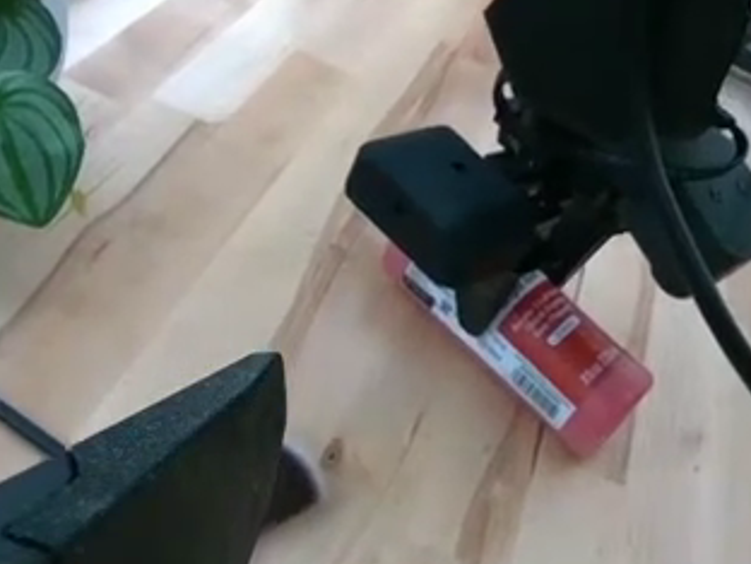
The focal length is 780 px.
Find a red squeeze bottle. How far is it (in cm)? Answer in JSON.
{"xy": [547, 350], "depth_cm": 34.0}
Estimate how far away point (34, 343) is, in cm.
31.4
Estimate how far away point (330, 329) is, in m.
0.365
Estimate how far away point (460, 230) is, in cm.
24.7
